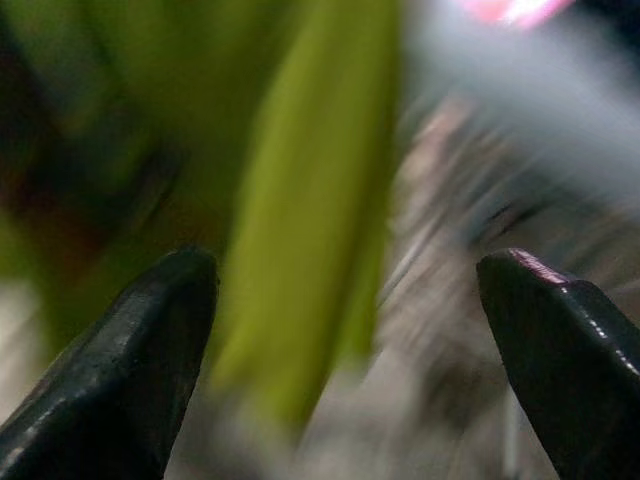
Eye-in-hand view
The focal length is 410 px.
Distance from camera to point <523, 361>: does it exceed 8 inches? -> No.
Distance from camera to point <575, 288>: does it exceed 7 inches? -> No.
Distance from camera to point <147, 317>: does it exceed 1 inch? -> Yes.
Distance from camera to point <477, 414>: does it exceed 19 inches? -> Yes.
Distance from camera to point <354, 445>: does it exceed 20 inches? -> Yes.
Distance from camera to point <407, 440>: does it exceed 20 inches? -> Yes.
